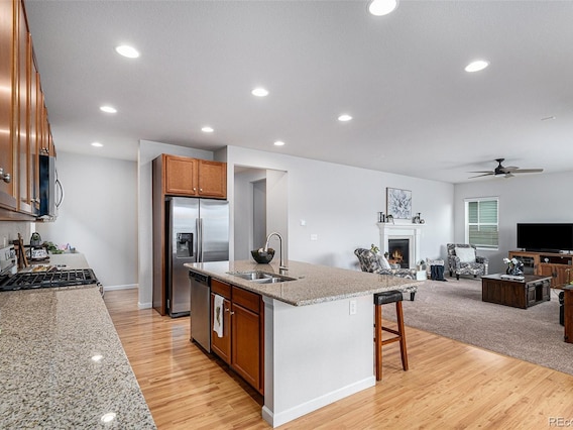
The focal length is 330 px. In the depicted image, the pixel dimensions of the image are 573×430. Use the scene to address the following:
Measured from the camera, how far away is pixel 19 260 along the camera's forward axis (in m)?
3.44

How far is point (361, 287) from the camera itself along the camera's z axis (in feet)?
7.89

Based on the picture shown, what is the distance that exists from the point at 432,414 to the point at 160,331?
10.3 ft

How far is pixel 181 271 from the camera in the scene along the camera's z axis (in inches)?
188

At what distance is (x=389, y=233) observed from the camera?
7906 millimetres

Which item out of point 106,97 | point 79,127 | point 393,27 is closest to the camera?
point 393,27

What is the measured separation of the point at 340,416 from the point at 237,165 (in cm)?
412

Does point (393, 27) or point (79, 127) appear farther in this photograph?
point (79, 127)

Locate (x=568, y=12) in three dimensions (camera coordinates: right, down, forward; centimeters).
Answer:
(170, -122, 195)

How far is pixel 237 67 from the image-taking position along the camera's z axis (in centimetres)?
269

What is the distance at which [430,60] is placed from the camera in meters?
2.53

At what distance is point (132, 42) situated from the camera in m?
2.35

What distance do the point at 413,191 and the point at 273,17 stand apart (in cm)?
744

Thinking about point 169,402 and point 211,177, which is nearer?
point 169,402

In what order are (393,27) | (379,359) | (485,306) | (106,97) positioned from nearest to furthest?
1. (393,27)
2. (379,359)
3. (106,97)
4. (485,306)

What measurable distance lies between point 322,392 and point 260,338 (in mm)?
616

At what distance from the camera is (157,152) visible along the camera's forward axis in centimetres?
526

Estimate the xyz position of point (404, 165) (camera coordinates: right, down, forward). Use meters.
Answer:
(2.51, -1.07, 6.95)

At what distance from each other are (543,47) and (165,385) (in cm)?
389

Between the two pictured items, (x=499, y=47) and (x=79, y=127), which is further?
(x=79, y=127)

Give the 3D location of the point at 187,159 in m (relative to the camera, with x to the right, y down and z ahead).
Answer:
(-1.51, -0.84, 5.00)

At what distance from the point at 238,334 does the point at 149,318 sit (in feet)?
8.19

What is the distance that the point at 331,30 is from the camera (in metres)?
2.17
